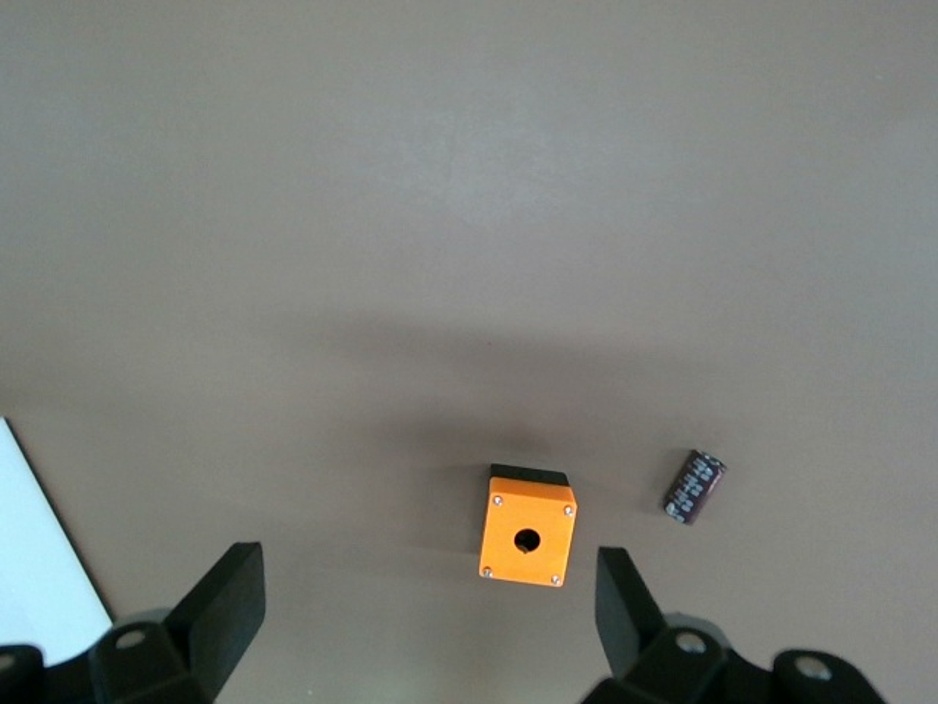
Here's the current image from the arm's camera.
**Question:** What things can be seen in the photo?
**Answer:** There is an orange and black box, a small dark cylinder with pale markings, part of a pale flat object and two black gripper fingers.

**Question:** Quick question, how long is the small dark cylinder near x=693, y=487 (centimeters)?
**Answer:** 6.5 centimeters end to end.

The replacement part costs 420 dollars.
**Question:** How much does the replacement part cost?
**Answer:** The replacement part costs 420 dollars.

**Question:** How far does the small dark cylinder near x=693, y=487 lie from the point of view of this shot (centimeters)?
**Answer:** Close to 49.8 centimeters.

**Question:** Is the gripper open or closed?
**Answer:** The gripper is open, with its two fingers apart.

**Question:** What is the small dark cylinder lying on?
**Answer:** It is lying on a plain greyish-brown surface.

